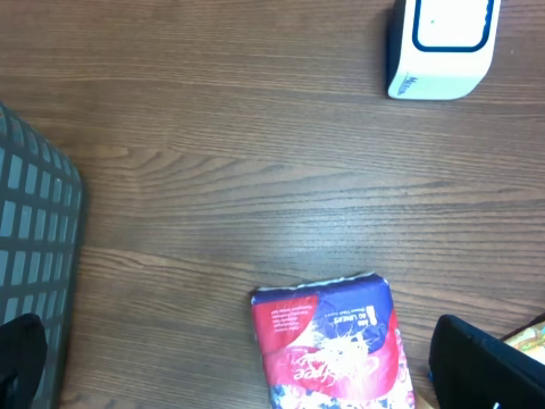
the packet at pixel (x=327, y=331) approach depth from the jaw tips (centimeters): 18.6
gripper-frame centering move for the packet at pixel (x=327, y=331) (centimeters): right 9.0, down 18.4
